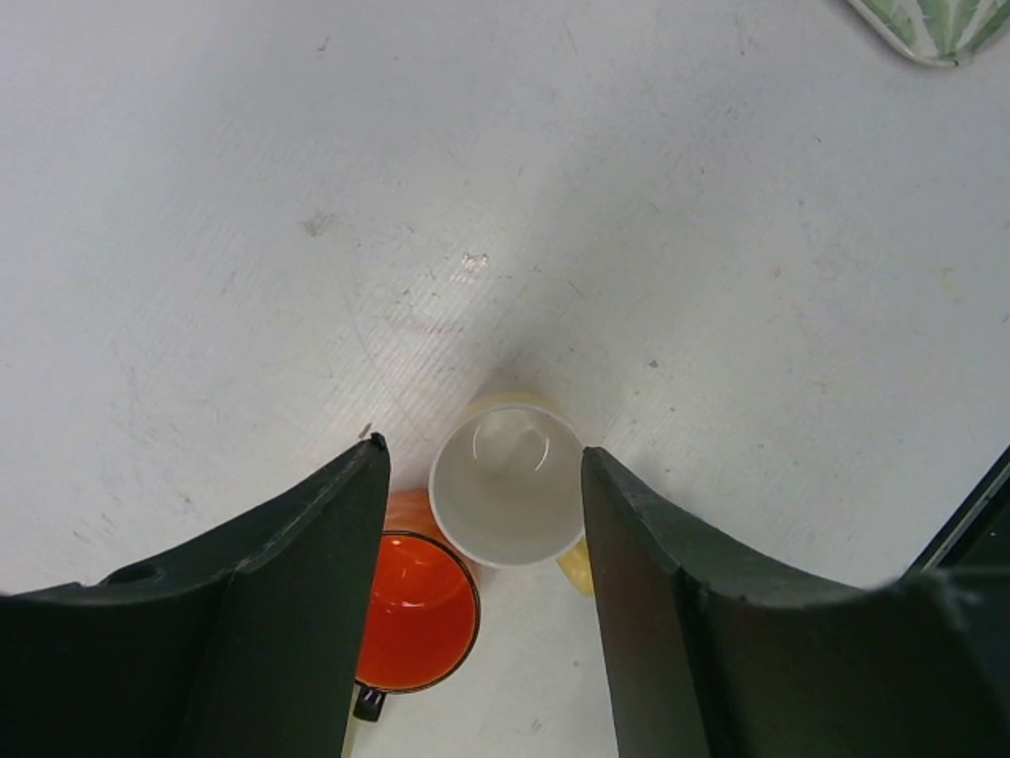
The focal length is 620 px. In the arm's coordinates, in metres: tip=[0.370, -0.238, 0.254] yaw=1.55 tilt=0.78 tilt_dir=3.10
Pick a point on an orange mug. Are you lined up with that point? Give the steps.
Orange mug: at (422, 622)
Going straight down, the gripper lands at: (493, 374)
Gap right in the picture ≈ -0.042 m
Gap up in the picture ≈ -0.150 m
Picture right, in the arm's axes = (cos(yaw), sin(yaw)) = (cos(1.55), sin(1.55)) = (0.021, 1.000)
Picture up, in the arm's axes = (-sin(yaw), cos(yaw)) = (-1.000, 0.021)
Move = gap right × picture right + gap up × picture up = -0.042 × (0.021, 1.000) + (-0.150) × (-1.000, 0.021) = (0.149, -0.045) m
Goal = tip + move = (0.370, -0.238) + (0.149, -0.045) = (0.519, -0.283) m
Length of the move = √(0.149² + (-0.045)²) = 0.156 m
Lined up (within 0.02 m)? 0.156 ≥ 0.02, so no
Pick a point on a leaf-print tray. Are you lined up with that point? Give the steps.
Leaf-print tray: at (941, 32)
Going straight down, the gripper lands at: (493, 374)
Gap right in the picture ≈ 0.261 m
Gap up in the picture ≈ 0.200 m
Picture right, in the arm's axes = (cos(yaw), sin(yaw)) = (cos(1.55), sin(1.55)) = (0.021, 1.000)
Picture up, in the arm's axes = (-sin(yaw), cos(yaw)) = (-1.000, 0.021)
Move = gap right × picture right + gap up × picture up = 0.261 × (0.021, 1.000) + 0.200 × (-1.000, 0.021) = (-0.195, 0.265) m
Goal = tip + move = (0.370, -0.238) + (-0.195, 0.265) = (0.175, 0.027) m
Length of the move = √((-0.195)² + 0.265²) = 0.329 m
Lined up (within 0.02 m)? 0.329 ≥ 0.02, so no
